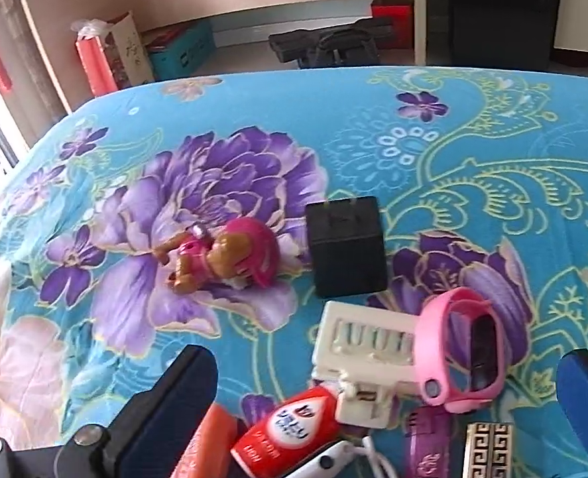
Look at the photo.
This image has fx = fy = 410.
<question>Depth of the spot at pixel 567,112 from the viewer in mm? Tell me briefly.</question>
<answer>280 mm.</answer>
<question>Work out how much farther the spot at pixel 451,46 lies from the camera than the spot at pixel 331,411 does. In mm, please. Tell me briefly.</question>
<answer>941 mm, approximately.</answer>
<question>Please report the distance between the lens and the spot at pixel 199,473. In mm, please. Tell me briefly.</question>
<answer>It's roughly 155 mm from the lens.</answer>
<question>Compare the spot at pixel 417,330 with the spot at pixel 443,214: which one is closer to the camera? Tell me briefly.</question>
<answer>The spot at pixel 417,330.</answer>
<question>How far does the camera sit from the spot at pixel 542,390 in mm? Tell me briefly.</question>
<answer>Depth: 161 mm.</answer>
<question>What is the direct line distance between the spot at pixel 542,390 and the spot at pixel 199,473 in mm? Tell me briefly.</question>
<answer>Estimated: 166 mm.</answer>
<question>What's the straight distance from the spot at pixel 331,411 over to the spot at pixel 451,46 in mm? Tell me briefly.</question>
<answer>The distance is about 1251 mm.</answer>
